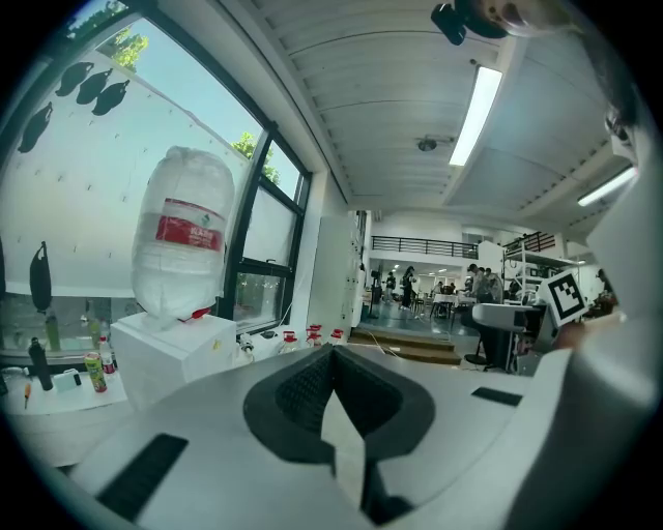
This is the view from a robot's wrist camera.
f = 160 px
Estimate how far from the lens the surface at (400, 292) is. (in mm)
4576

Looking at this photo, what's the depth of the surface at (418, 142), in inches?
59.9

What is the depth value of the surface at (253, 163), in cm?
121.6

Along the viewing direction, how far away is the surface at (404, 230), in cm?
495.0

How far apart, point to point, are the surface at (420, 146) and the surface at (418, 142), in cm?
49.9

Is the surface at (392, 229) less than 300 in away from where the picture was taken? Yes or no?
yes

